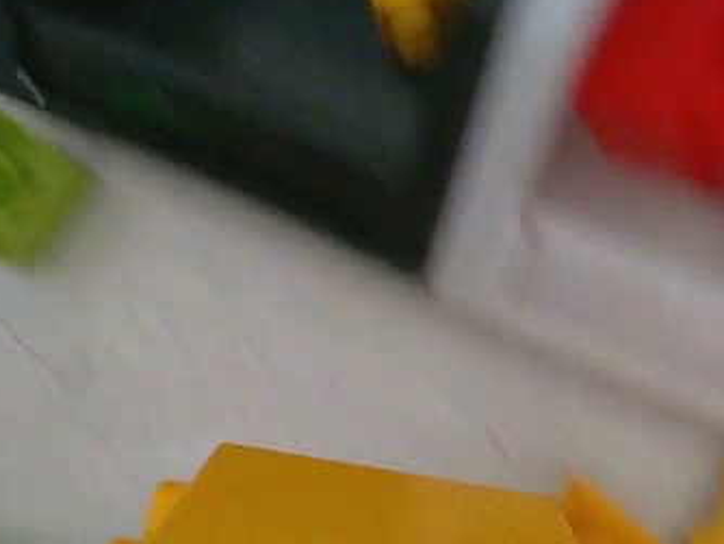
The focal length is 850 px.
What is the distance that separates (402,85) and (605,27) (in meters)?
0.072

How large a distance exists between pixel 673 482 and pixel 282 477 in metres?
0.130

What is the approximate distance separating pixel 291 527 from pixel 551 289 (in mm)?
98

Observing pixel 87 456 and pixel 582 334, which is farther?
pixel 87 456

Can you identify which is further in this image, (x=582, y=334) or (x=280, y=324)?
(x=280, y=324)

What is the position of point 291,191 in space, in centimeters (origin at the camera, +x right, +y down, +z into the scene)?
(-1.5, -1.7, 18.2)

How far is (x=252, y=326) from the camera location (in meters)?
0.214

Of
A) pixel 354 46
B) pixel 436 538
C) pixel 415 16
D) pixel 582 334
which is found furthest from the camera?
pixel 354 46

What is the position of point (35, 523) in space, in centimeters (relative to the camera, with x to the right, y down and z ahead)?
(-8.6, 6.6, 21.4)

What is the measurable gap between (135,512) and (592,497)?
0.111m

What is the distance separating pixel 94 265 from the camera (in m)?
0.224

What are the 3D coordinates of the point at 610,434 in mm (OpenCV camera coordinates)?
(56, 37, 197)

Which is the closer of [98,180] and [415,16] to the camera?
[415,16]

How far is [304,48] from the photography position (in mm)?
222

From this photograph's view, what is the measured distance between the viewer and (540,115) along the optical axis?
0.143 m

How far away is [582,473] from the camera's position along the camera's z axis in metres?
0.196

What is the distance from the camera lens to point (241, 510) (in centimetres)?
8.1

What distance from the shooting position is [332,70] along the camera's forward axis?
0.220 meters

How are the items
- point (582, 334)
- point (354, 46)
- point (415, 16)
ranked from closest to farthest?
point (582, 334) → point (415, 16) → point (354, 46)

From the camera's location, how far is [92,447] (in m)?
0.215

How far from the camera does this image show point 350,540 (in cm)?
7.8

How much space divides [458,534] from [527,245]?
0.086 m

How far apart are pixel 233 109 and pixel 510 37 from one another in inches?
2.52
